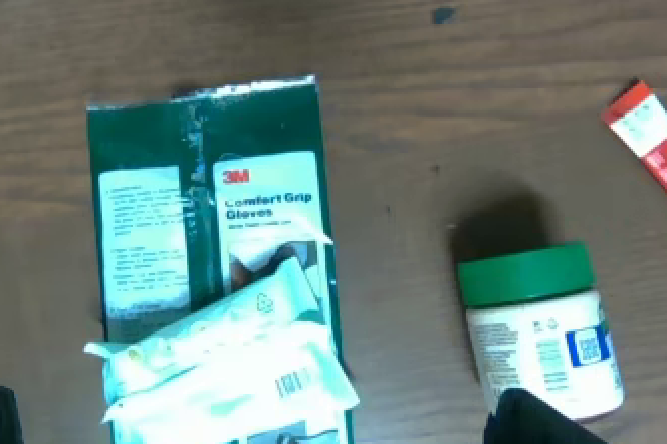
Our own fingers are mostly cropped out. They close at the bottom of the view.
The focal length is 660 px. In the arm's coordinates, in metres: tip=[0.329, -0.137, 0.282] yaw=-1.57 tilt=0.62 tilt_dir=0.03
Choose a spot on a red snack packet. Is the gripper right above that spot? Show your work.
Red snack packet: at (637, 119)
Spot straight below the gripper: (253, 338)
Error right in the picture ≈ 0.225 m
Error up in the picture ≈ 0.128 m
Picture right, in the arm's axes = (cos(yaw), sin(yaw)) = (cos(-1.57), sin(-1.57)) = (0.001, -1.000)
Picture up, in the arm's axes = (-sin(yaw), cos(yaw)) = (1.000, 0.001)
Move = error right · picture right + error up · picture up = 0.225 · (0.001, -1.000) + 0.128 · (1.000, 0.001) = (0.128, -0.225) m
Goal = tip + move = (0.329, -0.137) + (0.128, -0.225) = (0.457, -0.362) m
Length of the move = √(0.128² + (-0.225)²) = 0.259 m
Lined up (within 0.02 m)? 0.259 ≥ 0.02, so no
